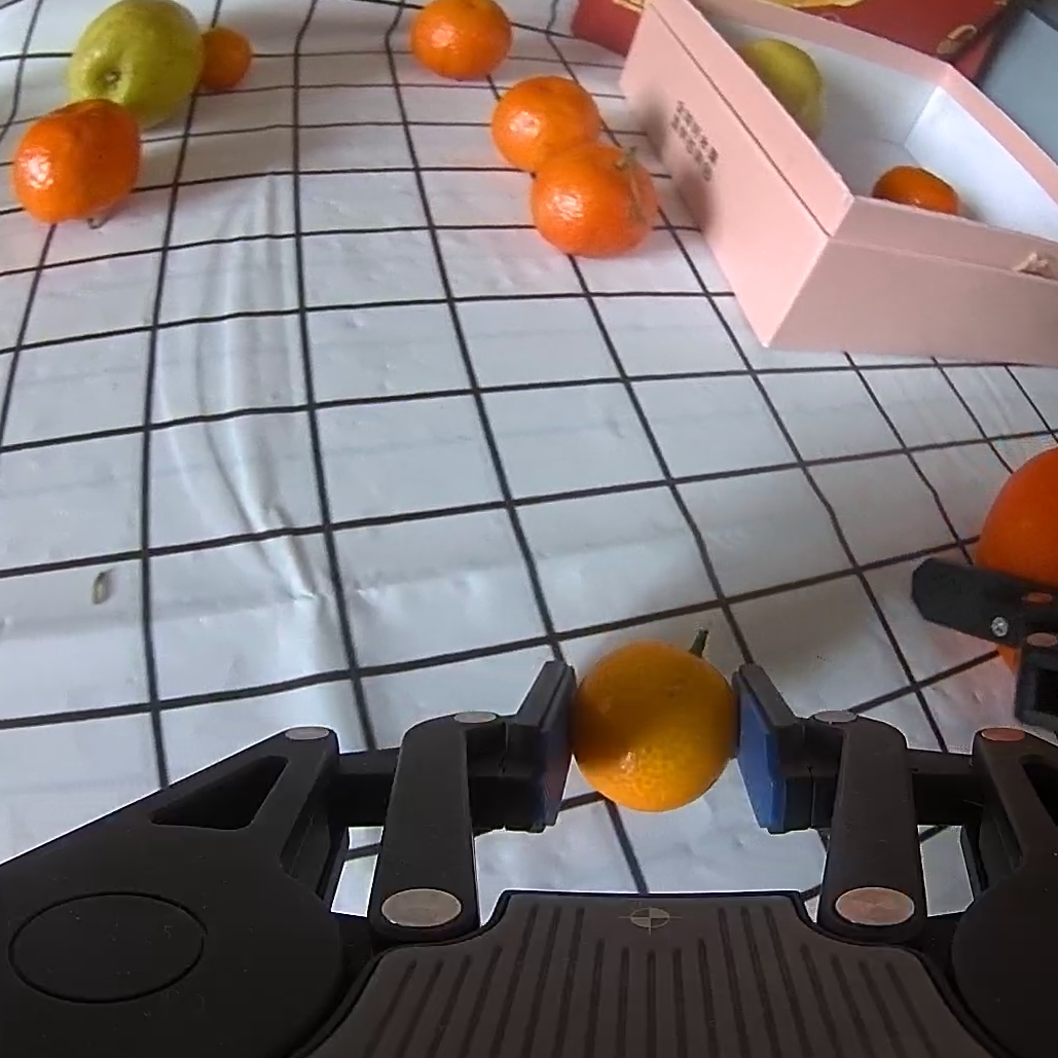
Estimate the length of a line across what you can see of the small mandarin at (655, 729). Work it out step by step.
Physical span: about 3.2 cm
Edges: (641, 639), (668, 811)
Span in pixels = sqrt((668 - 641)^2 + (811 - 639)^2) = 174 px
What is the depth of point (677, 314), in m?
0.261
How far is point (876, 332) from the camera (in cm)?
27.2
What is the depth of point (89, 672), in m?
0.134
